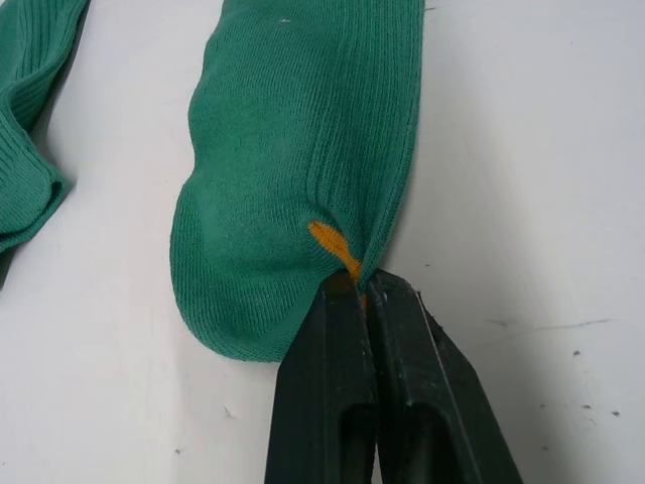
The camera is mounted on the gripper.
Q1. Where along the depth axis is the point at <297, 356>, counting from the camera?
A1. approx. 0.067 m

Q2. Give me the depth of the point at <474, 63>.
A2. approx. 0.112 m

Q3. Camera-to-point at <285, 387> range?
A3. approx. 0.063 m

